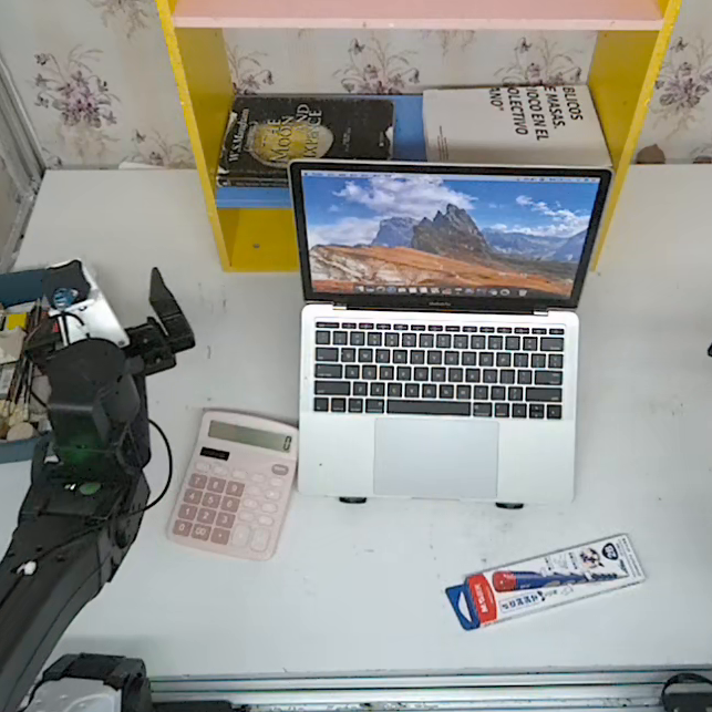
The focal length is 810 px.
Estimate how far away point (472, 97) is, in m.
1.068
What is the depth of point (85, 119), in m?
1.200
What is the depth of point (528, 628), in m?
0.817
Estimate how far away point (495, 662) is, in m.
0.797
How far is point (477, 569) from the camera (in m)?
0.846
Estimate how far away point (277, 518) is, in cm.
87.3
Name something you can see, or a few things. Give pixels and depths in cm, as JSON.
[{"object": "blue red packaged tool", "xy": [570, 574], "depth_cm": 83.6}]
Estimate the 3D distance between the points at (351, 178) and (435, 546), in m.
0.409
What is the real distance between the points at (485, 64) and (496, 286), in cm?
42.4
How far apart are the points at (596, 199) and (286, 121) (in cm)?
45.7
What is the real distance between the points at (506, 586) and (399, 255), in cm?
35.7
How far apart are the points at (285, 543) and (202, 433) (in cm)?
15.5
